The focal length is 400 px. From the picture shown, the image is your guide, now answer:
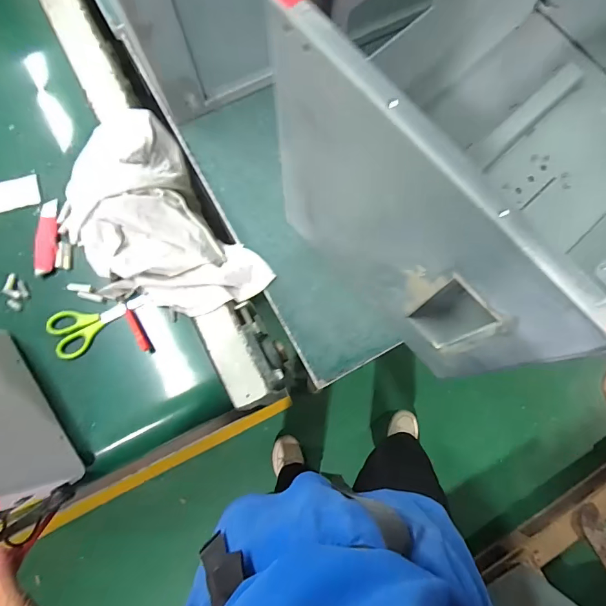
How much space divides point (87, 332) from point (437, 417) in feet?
3.32

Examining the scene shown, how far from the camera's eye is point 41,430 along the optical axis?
0.45m

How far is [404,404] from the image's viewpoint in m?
1.19

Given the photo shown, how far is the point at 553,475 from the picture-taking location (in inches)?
43.37

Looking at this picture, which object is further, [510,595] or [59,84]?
[510,595]

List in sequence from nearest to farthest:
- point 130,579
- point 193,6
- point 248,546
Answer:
point 248,546 → point 193,6 → point 130,579

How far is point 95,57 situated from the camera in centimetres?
62.0

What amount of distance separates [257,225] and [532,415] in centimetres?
105.5

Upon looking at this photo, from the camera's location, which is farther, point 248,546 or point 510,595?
point 510,595

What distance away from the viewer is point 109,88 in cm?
60.8

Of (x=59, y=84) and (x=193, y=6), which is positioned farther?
(x=59, y=84)

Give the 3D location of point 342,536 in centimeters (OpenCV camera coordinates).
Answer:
(4.0, 22.9, 36.7)

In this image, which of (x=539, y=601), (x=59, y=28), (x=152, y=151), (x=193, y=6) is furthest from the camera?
(x=539, y=601)

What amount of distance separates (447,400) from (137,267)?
1.01 m

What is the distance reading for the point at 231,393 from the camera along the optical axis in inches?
19.45

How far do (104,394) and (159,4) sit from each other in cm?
43.7

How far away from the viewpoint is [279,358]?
53.7 cm

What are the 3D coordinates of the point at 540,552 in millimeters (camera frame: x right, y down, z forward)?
(661, 695, 1007)

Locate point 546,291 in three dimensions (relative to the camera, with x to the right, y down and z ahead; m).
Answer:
(0.148, -0.005, 0.236)

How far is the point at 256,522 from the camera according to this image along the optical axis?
1.415 feet

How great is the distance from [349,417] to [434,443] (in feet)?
0.91

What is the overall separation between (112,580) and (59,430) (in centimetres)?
83.3

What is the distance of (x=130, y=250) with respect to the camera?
52.6 cm
